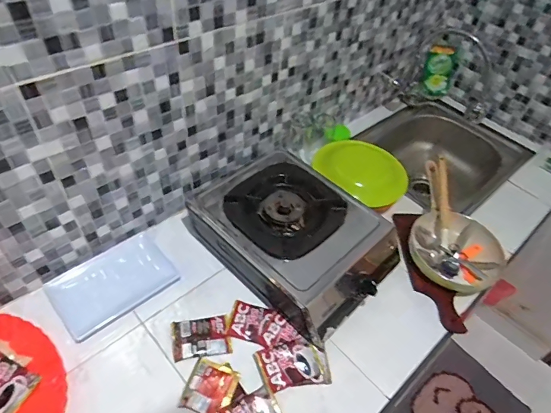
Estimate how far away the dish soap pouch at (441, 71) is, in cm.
132.3
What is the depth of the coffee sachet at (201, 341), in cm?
71.8
